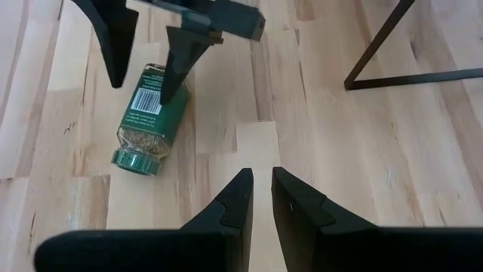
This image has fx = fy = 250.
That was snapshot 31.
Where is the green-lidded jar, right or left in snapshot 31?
Left.
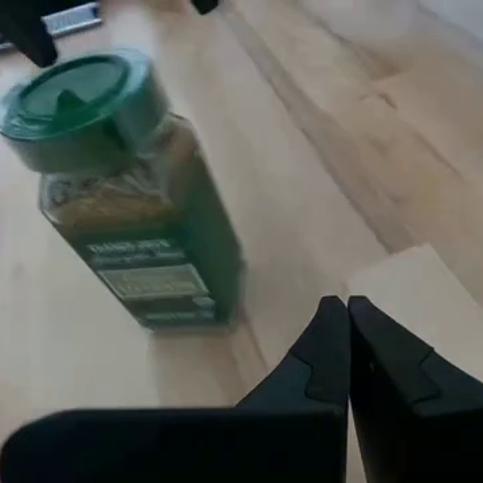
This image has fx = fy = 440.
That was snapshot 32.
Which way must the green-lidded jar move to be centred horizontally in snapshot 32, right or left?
Right.
